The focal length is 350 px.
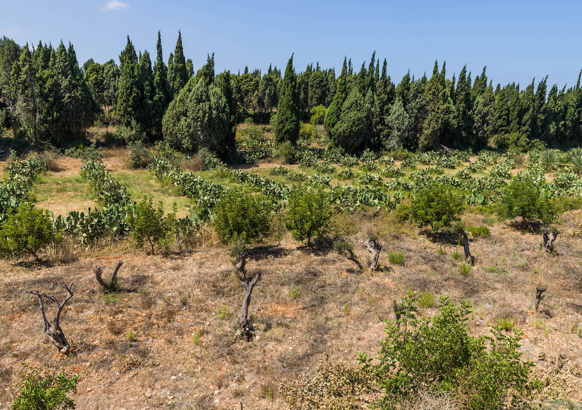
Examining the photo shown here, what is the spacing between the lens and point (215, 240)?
1403 centimetres

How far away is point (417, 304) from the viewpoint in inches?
389

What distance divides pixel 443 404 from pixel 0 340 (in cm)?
860

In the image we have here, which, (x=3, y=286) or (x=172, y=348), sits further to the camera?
(x=3, y=286)

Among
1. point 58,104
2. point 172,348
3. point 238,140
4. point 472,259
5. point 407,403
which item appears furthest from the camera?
point 238,140

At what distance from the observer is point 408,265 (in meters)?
12.2

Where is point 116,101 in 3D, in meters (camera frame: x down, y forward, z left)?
(-12.43, 43.45, 20.93)

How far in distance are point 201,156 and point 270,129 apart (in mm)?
18529

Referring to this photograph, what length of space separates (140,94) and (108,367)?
87.8ft

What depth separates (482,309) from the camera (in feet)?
30.8

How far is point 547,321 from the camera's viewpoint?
28.9ft

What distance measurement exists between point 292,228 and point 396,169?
17.6 metres

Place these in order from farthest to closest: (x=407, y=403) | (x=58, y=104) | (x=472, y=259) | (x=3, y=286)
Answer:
(x=58, y=104)
(x=472, y=259)
(x=3, y=286)
(x=407, y=403)

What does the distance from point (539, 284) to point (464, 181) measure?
14.8 meters

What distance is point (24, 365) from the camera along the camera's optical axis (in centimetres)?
700

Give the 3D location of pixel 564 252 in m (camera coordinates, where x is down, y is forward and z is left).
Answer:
(1.77, 12.85, -10.25)

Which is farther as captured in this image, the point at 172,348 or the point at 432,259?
the point at 432,259

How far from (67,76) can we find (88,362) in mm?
28015

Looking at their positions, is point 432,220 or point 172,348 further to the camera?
point 432,220

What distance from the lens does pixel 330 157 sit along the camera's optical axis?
30553 mm

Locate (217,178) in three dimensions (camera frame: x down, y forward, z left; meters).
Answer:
(-1.76, 23.74, 4.79)

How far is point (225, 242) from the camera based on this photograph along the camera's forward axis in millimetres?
13684

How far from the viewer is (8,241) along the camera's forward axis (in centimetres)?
1085
